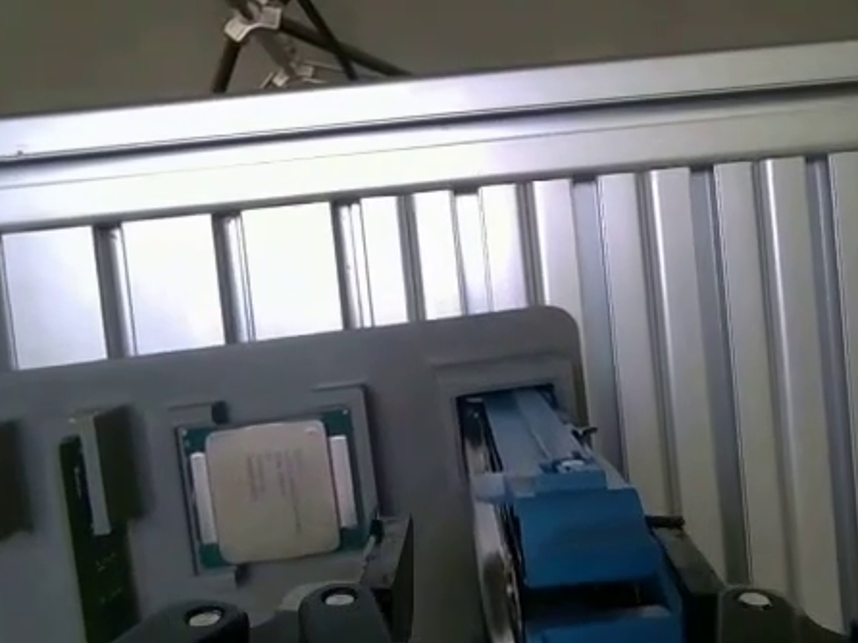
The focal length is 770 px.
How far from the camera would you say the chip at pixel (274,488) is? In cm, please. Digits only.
23.4

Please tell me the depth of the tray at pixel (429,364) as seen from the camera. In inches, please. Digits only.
9.7

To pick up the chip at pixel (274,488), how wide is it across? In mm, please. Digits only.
42

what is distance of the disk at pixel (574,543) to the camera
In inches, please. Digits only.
4.7

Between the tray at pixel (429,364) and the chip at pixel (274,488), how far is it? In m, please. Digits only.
0.061

